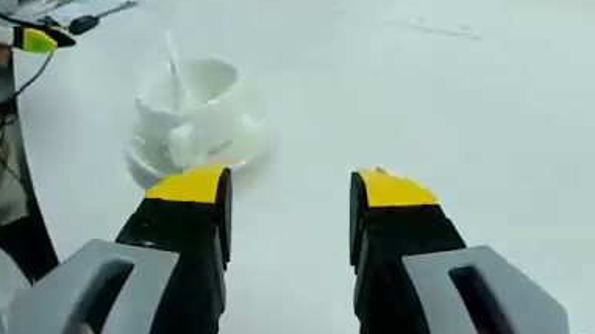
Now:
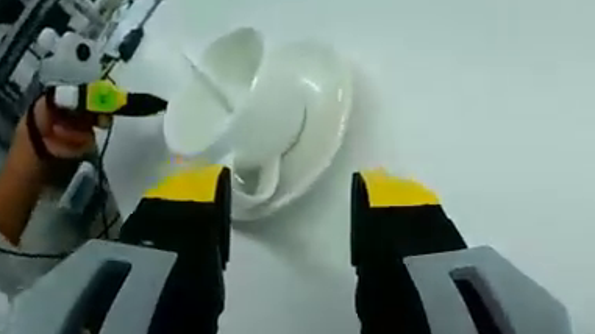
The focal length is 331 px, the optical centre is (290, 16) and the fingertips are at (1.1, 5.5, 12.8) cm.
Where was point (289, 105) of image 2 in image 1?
[226, 126]
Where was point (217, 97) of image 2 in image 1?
[180, 94]
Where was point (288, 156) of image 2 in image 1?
[207, 157]
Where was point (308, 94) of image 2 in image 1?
[240, 126]
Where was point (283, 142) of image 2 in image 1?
[208, 147]
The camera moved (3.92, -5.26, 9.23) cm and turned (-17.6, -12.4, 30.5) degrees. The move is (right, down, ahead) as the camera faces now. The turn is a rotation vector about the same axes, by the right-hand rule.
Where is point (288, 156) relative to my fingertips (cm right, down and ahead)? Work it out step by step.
Same point in image 1: (207, 157)
Lens distortion: noticeable, but triangulation still works here
Corrected for the turn = (207, 157) rotated by (17.6, 12.4, -30.5) degrees = (331, 53)
Disparity in y = 53 - 156 = -103 px
Pixels from centre = 53 - 16 = 37 px
Depth = (focal length * move down - pixels from centre * move ahead) / disparity = (331 * (-5.26) - 37 * 9.23) / (-103) = (-1741.06 - 341.51) / (-103) = -2082.57 / (-103) = 20.2 cm
Right of the camera ~ -0.1 cm
Down from the camera ~ 9.2 cm
From the fingertips = (right, down, depth) - fingertips = (-0.1, 9.2, 20.2) - (1.1, 5.5, 12.8) = (-1.2, 3.7, 7.4) cm
Would the fingertips close on that exact spot? no
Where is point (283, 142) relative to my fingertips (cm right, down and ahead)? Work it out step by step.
Same point in image 1: (208, 147)
Lens distortion: noticeable, but triangulation still works here
Corrected for the turn = (208, 147) rotated by (17.6, 12.4, -30.5) degrees = (327, 45)
Disparity in y = 45 - 142 = -97 px
Pixels from centre = 45 - 16 = 29 px
Depth = (focal length * move down - pixels from centre * move ahead) / disparity = (331 * (-5.26) - 29 * 9.23) / (-97) = (-1741.06 - 267.67) / (-97) = -2008.73 / (-97) = 20.7 cm
Right of the camera ~ -0.4 cm
Down from the camera ~ 8.3 cm
From the fingertips = (right, down, depth) - fingertips = (-0.4, 8.3, 20.7) - (1.1, 5.5, 12.8) = (-1.5, 2.8, 7.9) cm
Would the fingertips close on that exact spot? no
